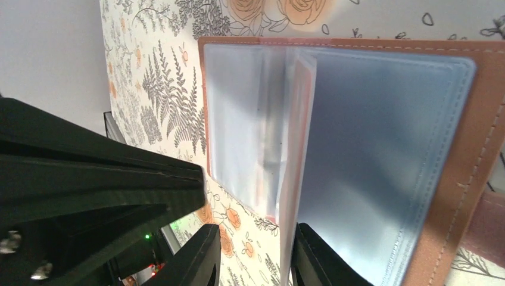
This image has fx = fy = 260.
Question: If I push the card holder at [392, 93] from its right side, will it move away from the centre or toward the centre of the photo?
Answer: toward the centre

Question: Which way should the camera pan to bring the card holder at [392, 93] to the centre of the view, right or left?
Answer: right

